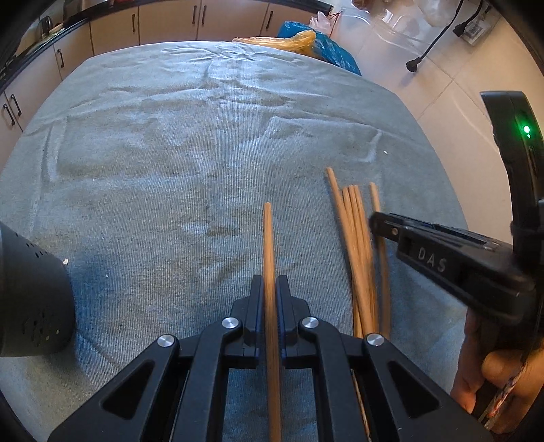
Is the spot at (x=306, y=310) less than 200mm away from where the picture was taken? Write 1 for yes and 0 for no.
1

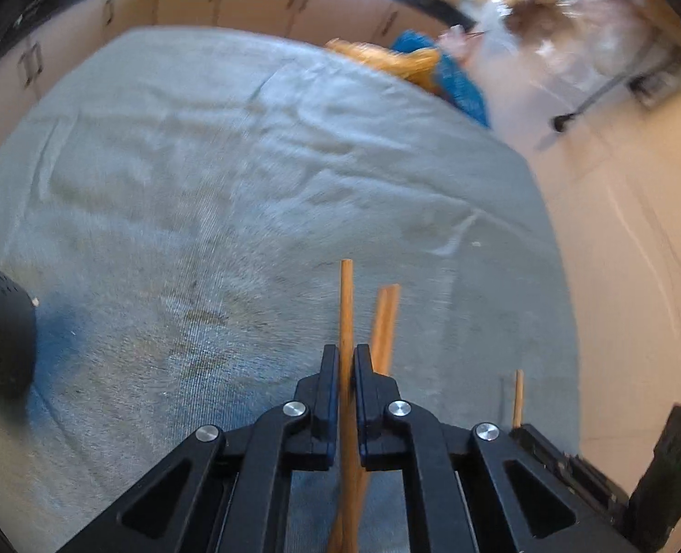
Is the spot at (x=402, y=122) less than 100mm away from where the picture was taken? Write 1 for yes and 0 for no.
0

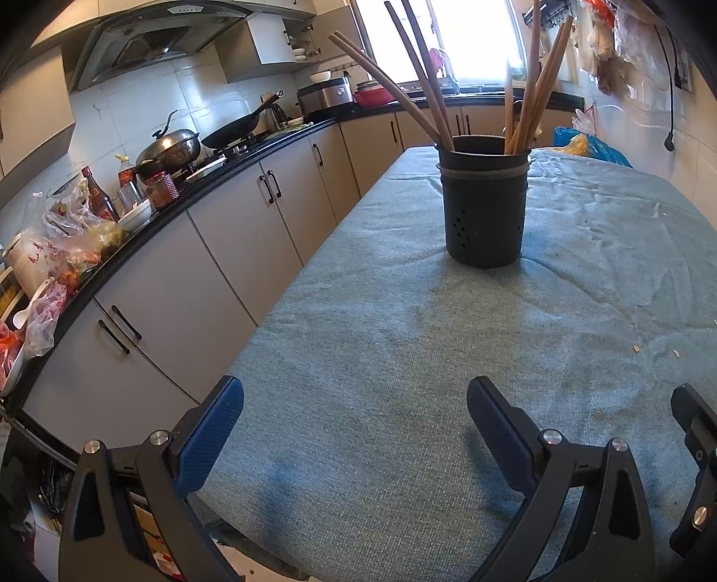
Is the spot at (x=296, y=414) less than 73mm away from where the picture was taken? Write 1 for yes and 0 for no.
0

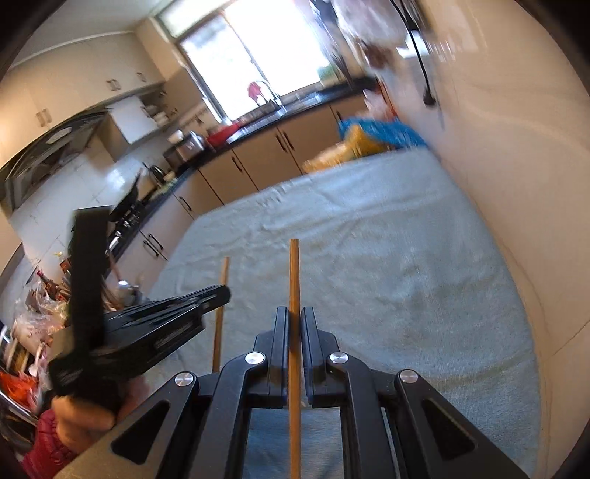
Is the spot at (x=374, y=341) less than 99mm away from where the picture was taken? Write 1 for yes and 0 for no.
0

